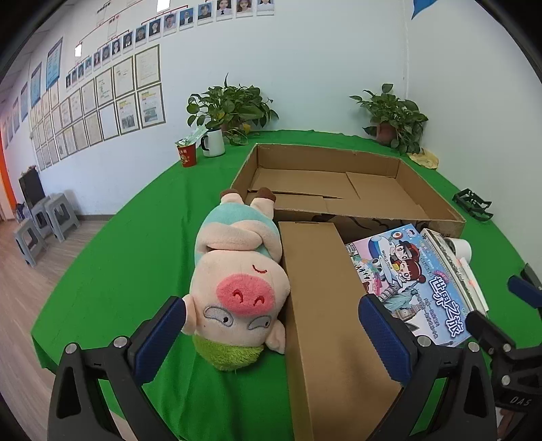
<question>Which half of the photo would a careless crop have to discard to lose the red cup at (187, 153), right or left?</question>
<answer>Left</answer>
<question>With pixel rows counted downward from the top edge, which has the smaller row number, the pink pig plush at (240, 288) or the red cup at (187, 153)?</question>
<answer>The red cup</answer>
<question>Would the lens need a longer focus distance for the red cup at (187, 153) than for the pink pig plush at (240, 288)?</question>
<answer>Yes</answer>
